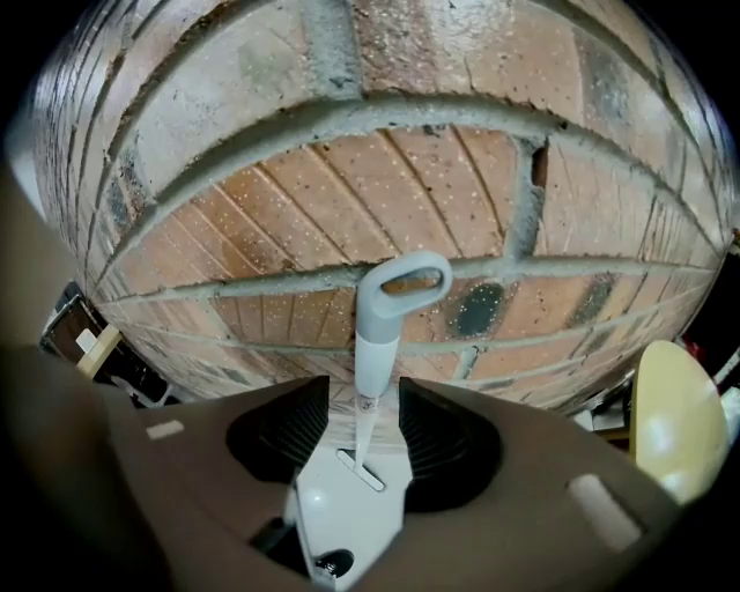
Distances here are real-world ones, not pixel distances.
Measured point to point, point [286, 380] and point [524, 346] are 22.6 centimetres apart.
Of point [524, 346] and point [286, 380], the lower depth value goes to point [524, 346].
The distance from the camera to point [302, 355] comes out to 12.8 centimetres.
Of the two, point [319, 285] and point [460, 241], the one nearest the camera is point [460, 241].
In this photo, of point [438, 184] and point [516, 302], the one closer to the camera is point [438, 184].
